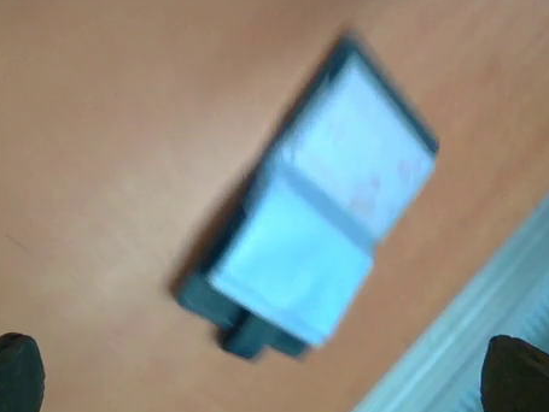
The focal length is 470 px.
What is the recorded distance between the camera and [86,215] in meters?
0.20

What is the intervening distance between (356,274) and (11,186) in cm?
18.5

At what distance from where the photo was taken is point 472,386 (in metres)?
0.41

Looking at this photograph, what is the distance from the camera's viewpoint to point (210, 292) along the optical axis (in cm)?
22.9

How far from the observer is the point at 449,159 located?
1.030 ft

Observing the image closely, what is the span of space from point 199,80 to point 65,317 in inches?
4.69

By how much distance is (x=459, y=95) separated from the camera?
302 millimetres

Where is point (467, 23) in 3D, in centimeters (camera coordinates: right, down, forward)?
(11.8, -11.2, 28.8)

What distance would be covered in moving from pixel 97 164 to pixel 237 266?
79mm

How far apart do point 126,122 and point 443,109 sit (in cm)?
19.9

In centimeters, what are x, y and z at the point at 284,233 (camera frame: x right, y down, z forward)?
(0.5, 1.3, 23.7)

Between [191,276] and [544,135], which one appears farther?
[544,135]

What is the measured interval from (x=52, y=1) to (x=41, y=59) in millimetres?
21

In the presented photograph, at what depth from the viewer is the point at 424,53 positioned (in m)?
0.28

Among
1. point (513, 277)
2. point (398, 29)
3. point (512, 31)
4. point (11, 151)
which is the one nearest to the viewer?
point (11, 151)

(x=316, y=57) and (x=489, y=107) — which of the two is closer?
(x=316, y=57)

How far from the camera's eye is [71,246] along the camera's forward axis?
0.642 ft

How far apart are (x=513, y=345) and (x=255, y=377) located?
20.8 centimetres

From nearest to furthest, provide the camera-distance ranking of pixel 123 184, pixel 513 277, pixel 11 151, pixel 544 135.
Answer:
pixel 11 151
pixel 123 184
pixel 544 135
pixel 513 277

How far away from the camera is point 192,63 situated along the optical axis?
202mm

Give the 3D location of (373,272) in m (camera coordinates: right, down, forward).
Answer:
(0.063, 0.043, 0.305)

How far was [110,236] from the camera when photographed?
20.3cm
